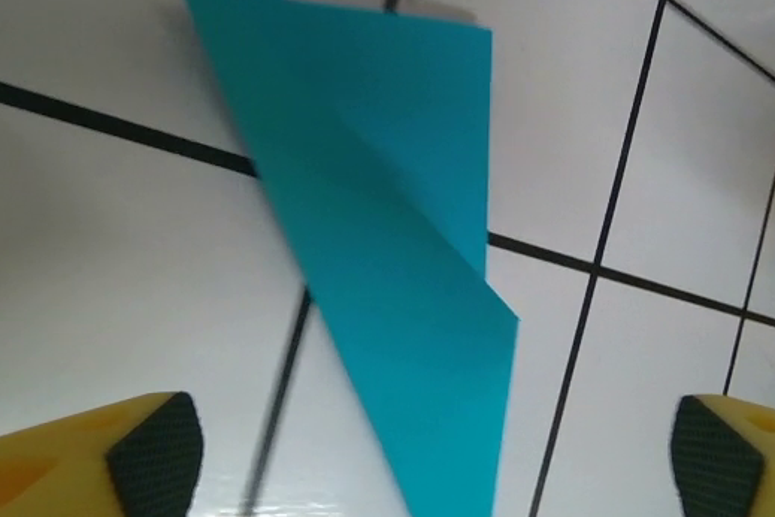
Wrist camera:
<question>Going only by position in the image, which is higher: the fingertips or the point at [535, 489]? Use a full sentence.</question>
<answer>In the image, the fingertips appear higher than the point at [535, 489].</answer>
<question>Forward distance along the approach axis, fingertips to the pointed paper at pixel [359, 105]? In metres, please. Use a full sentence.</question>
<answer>Ignoring sideways offset, the pointed paper at pixel [359, 105] is ahead of the fingertips along the gripper's pointing direction by 0.074 metres.</answer>
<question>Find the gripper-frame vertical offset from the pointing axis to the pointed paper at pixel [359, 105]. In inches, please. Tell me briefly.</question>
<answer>It's 1.1 inches up in the gripper's frame.</answer>
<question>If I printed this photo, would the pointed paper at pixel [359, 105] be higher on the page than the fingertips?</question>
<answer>Yes.</answer>
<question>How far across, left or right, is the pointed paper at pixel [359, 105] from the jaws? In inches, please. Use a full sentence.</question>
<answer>The left-right offset of the pointed paper at pixel [359, 105] with respect to the end effector is 0.7 inches to the left.</answer>
